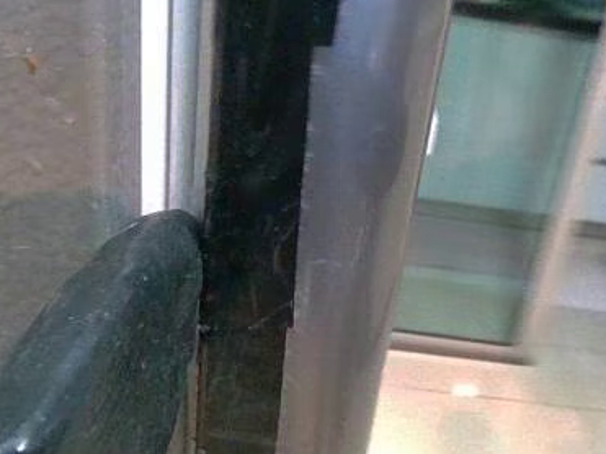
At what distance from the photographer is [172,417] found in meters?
0.09

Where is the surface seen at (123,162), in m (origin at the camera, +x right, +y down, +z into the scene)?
(-0.025, -0.009, 0.096)

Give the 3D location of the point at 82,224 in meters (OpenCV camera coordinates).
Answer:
(-0.033, 0.000, 0.103)

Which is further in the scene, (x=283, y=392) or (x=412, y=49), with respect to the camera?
(x=283, y=392)

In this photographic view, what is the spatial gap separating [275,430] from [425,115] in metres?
0.06

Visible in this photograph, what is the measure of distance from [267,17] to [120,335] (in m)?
0.04

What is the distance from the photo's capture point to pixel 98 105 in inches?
3.71

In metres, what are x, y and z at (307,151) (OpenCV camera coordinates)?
(0.001, -0.010, 0.089)

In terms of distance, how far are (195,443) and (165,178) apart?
0.04m

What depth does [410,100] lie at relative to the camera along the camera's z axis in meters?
0.09

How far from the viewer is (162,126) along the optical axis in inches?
3.77

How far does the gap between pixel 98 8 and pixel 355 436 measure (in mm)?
77

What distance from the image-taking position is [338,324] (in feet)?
0.33

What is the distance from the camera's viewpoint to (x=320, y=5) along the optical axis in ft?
0.27

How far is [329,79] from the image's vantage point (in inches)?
3.33

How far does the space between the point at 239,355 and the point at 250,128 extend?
0.04 meters

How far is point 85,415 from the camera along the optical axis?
2.63 inches

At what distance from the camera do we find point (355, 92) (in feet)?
0.28

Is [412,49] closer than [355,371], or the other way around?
[412,49]
